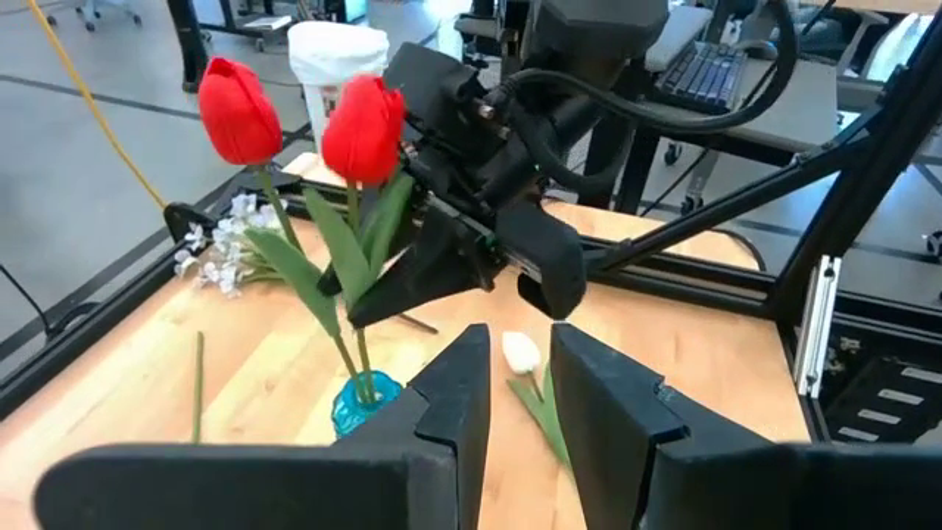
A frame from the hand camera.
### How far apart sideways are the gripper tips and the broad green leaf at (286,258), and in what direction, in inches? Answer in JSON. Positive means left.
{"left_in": 4.5}

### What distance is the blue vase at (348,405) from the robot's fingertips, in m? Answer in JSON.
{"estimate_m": 0.241}

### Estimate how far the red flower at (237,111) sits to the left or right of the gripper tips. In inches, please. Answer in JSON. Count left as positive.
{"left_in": 4.4}

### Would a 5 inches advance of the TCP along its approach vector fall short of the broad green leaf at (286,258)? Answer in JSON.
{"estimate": true}

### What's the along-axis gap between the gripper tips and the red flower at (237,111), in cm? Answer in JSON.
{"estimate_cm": 11.9}

